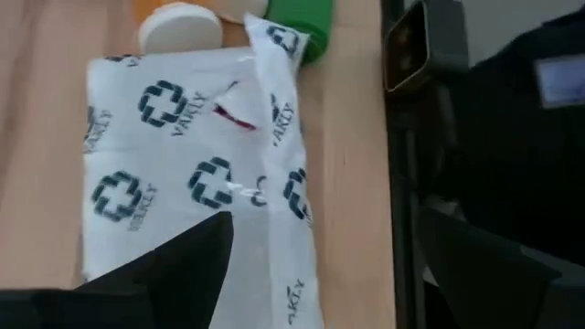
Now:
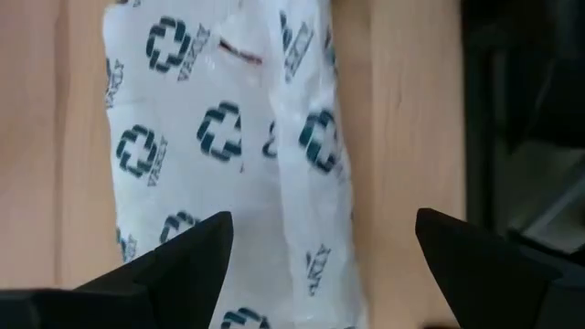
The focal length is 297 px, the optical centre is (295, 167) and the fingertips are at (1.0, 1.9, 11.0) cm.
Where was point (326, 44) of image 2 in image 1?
[299, 122]
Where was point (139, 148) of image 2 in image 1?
[120, 193]
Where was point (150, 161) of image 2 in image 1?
[132, 206]
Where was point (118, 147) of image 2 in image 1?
[94, 191]
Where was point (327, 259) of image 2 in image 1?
[301, 292]
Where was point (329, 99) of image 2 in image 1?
[303, 162]
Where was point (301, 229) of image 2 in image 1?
[283, 265]
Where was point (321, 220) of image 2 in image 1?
[298, 258]
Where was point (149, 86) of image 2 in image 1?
[139, 137]
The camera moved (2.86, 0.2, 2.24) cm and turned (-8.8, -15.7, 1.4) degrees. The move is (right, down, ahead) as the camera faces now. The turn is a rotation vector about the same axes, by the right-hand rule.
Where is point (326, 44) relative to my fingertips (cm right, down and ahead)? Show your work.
In image 1: (299, 122)
Lens distortion: small
Without the rotation = (299, 122) rotated by (8.8, 15.7, -1.4) degrees = (383, 69)
Disparity in x = 383 - 326 = 57 px
Pixels from centre = 383 - 295 = 88 px
Depth = (focal length * move right - pixels from centre * move ahead) / disparity = (297 * 2.86 - 88 * 2.24) / 57 = (849.42 - 197.12) / 57 = 652.3 / 57 = 11.4 cm
Right of the camera = (x - centre x) * depth / focal length = (326 - 295) * 11.4 / 297 = 1.2 cm
Down from the camera = (y - centre y) * depth / focal length = (44 - 167) * 11.4 / 297 = -4.7 cm
Offset = (right, down, depth) - fingertips = (1.2, -4.7, 11.4) - (1.0, 1.9, 11.0) = (0.2, -6.6, 0.4) cm
Is that point where the fingertips would close? no
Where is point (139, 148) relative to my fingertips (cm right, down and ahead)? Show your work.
In image 1: (120, 193)
Lens distortion: small
Without the rotation = (120, 193) rotated by (8.8, 15.7, -1.4) degrees = (217, 150)
Disparity in x = 217 - 139 = 78 px
Pixels from centre = 217 - 295 = -78 px
Depth = (focal length * move right - pixels from centre * move ahead) / disparity = (297 * 2.86 - (-78) * 2.24) / 78 = (849.42 - (-174.72)) / 78 = 1024.14 / 78 = 13.1 cm
Right of the camera = (x - centre x) * depth / focal length = (139 - 295) * 13.1 / 297 = -6.9 cm
Down from the camera = (y - centre y) * depth / focal length = (148 - 167) * 13.1 / 297 = -0.8 cm
Offset = (right, down, depth) - fingertips = (-6.9, -0.8, 13.1) - (1.0, 1.9, 11.0) = (-7.9, -2.7, 2.1) cm
Is that point where the fingertips would close? no
